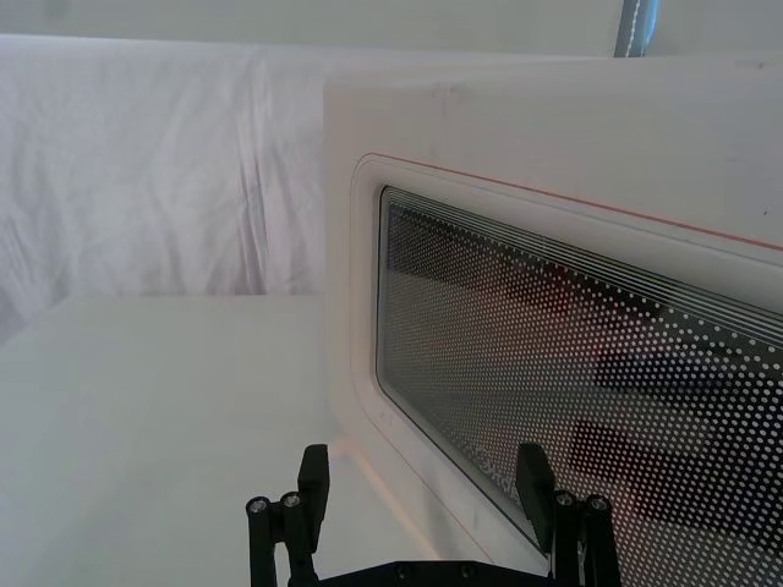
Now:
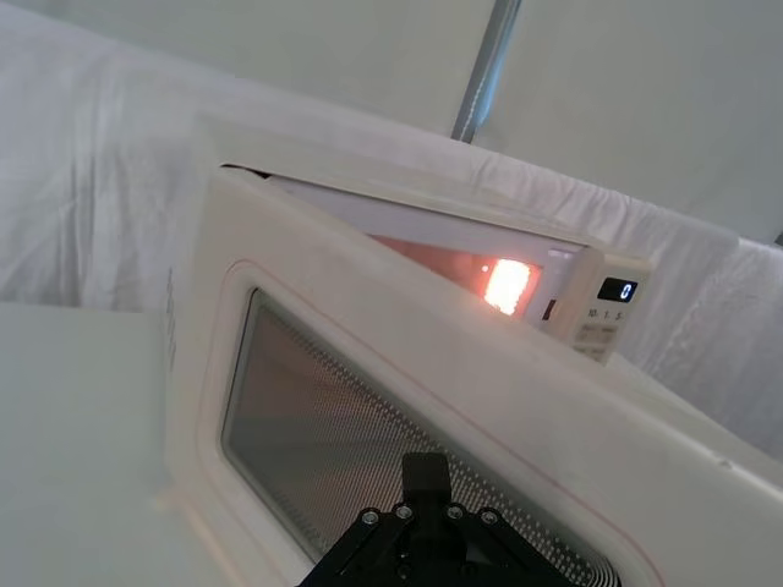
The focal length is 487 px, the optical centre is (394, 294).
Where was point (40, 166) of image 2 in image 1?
[218, 174]
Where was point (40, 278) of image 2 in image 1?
[231, 275]
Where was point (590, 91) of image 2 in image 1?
out of view
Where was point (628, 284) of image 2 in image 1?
out of view
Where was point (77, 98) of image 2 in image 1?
[236, 105]
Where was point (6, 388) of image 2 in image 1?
[204, 357]
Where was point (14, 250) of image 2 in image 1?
[208, 252]
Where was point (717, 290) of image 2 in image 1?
out of view
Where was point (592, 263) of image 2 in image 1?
out of view
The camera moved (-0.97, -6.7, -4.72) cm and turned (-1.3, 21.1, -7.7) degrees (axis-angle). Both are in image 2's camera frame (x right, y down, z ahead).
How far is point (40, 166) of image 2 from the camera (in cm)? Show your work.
In image 1: (218, 174)
Lens distortion: small
Corrected for the turn = (218, 174) rotated by (1.3, -21.1, 7.7) degrees = (-5, 90)
Disparity in y = 90 - 166 = -76 px
Pixels from centre = 90 - 294 = -204 px
Depth = (focal length * move down - pixels from centre * move ahead) / disparity = (487 * (-6.7) - (-204) * (-4.72)) / (-76) = (-3262.9 - 962.88) / (-76) = -4225.78 / (-76) = 55.6 cm
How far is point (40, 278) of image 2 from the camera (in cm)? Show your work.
In image 1: (231, 275)
Lens distortion: small
Corrected for the turn = (231, 275) rotated by (1.3, -21.1, 7.7) degrees = (-3, 217)
Disparity in y = 217 - 278 = -61 px
Pixels from centre = 217 - 294 = -77 px
Depth = (focal length * move down - pixels from centre * move ahead) / disparity = (487 * (-6.7) - (-77) * (-4.72)) / (-61) = (-3262.9 - 363.44) / (-61) = -3626.34 / (-61) = 59.4 cm
